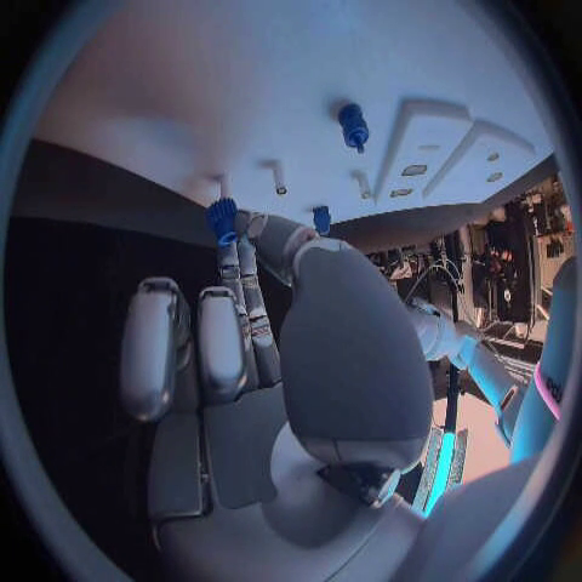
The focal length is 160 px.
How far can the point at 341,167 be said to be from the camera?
0.112m

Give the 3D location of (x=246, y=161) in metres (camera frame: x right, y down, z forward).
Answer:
(-0.027, -0.069, 0.094)

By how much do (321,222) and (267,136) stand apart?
4.29 inches

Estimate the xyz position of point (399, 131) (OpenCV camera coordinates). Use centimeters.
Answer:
(7.0, -7.9, 6.8)

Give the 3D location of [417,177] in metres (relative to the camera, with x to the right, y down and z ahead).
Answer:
(0.120, -0.083, 0.107)

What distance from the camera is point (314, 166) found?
109 mm

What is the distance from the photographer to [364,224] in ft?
0.813

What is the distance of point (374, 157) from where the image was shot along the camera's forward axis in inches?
3.89

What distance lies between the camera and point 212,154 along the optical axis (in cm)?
8.1

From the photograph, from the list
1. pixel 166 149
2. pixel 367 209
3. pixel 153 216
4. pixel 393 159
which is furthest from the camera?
pixel 367 209

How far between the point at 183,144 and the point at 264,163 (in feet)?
0.177

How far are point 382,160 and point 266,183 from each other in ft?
0.315

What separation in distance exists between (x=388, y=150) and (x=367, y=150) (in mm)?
16

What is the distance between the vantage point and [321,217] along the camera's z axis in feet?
0.569

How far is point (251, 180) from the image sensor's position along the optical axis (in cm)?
11.4

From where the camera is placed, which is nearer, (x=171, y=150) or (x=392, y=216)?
(x=171, y=150)

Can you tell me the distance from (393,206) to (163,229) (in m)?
0.295

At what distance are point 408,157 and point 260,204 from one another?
134 millimetres

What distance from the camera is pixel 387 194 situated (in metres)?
0.142

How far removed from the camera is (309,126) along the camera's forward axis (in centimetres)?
7.5

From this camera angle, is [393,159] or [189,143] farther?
[393,159]

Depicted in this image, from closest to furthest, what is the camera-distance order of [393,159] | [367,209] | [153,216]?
[393,159] → [153,216] → [367,209]

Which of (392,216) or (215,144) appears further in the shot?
(392,216)
